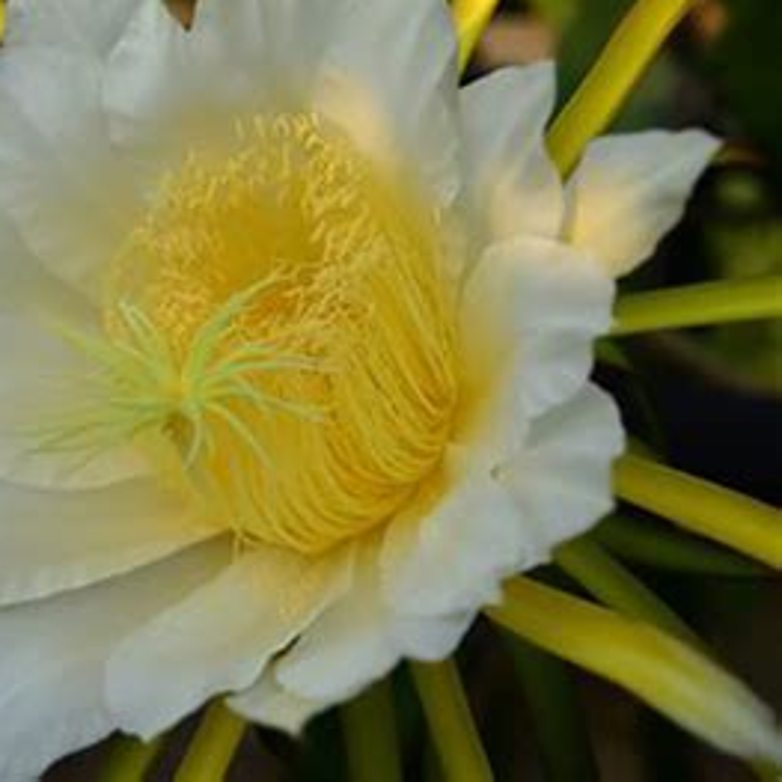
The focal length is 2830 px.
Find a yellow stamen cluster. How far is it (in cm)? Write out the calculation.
Location: (283, 334)
Edge pixels: (245, 120), (325, 548)
Apparent span = √((325 − 245)² + (548 − 120)²) = 435 px
True span ≈ 10.4 cm
Depth = focal length × true span / apparent span = 2830 × 10.4 / 435 = 67.7 cm
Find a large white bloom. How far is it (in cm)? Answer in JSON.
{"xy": [209, 349], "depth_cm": 65.2}
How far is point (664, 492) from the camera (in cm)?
62.7
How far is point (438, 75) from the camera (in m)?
0.626
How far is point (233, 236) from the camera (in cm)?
69.0
